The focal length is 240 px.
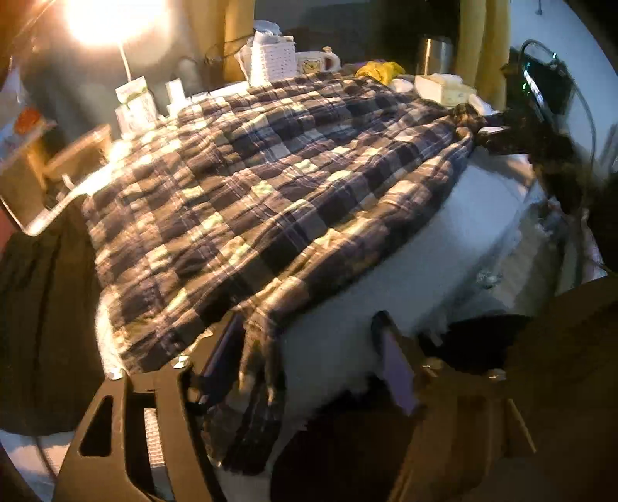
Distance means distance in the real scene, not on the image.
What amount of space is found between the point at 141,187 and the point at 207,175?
65 mm

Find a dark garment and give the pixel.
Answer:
(42, 328)

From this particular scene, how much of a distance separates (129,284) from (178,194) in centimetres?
8.4

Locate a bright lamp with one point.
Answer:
[104, 19]

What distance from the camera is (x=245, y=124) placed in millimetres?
208

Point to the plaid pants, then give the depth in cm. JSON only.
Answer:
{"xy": [270, 192], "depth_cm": 17.8}

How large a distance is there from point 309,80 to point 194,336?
47.7 cm

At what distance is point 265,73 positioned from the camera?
0.383m

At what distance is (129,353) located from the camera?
102 mm

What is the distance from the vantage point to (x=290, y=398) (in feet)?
0.326

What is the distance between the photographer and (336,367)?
0.108 meters

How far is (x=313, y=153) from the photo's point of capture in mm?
214

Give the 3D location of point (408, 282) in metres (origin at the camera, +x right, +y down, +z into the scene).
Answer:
(0.063, 0.018, 0.137)

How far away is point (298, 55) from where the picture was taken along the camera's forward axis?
0.395 meters

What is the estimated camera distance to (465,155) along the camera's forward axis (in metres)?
0.196

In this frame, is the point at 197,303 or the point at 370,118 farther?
the point at 370,118

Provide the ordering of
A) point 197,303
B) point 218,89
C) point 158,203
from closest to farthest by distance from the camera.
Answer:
1. point 197,303
2. point 158,203
3. point 218,89

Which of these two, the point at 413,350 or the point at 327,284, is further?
the point at 327,284

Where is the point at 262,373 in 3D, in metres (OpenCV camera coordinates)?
(-0.022, 0.057, 0.100)

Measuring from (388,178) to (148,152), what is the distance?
32.2 cm
